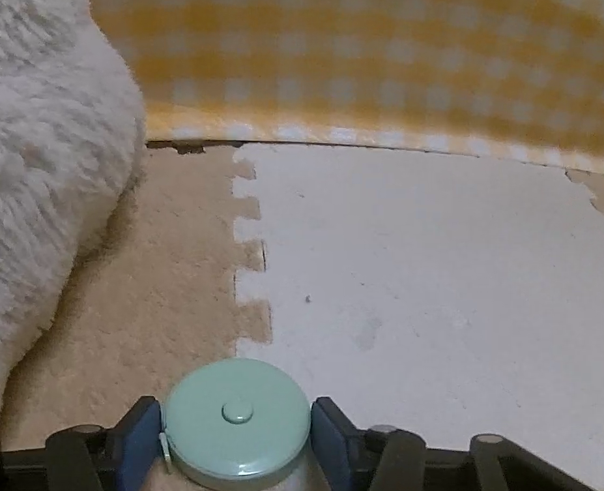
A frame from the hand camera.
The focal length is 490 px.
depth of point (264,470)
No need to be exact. 5 inches
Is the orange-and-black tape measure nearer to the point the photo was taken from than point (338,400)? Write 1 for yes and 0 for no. There isn't an orange-and-black tape measure in this view.
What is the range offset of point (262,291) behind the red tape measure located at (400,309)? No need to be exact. No red tape measure in view, so I can't say.
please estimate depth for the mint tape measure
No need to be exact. 5 inches
